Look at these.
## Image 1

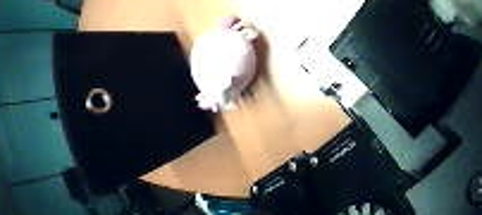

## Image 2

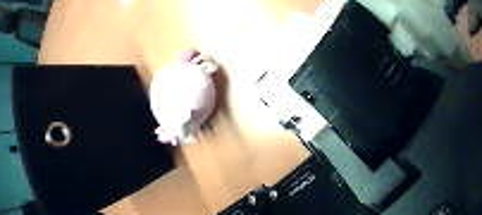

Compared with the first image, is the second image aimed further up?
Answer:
yes
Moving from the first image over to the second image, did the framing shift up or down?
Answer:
up
